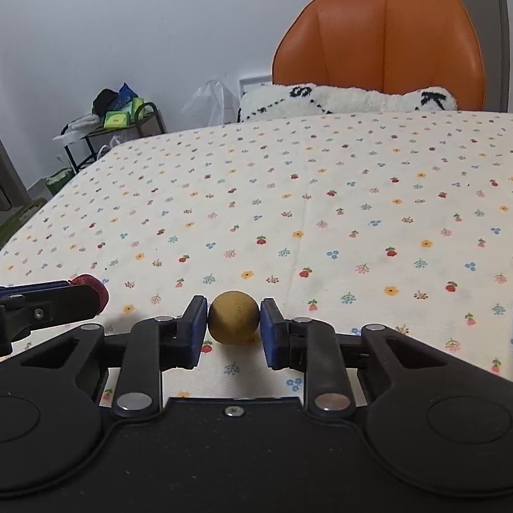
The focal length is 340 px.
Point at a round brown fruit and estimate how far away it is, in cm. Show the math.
Position in the image: (235, 316)
Opposite edges: (232, 345), (235, 291)
Size in pixels = sqrt((235 - 232)^2 + (345 - 291)^2) = 54 px
True size ≈ 2.2 cm
Depth = focal length * true size / size in pixels = 340 * 2.2 / 54 = 13.9 cm
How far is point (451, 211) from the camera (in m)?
0.205
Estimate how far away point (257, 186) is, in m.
0.293
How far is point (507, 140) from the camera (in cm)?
25.8
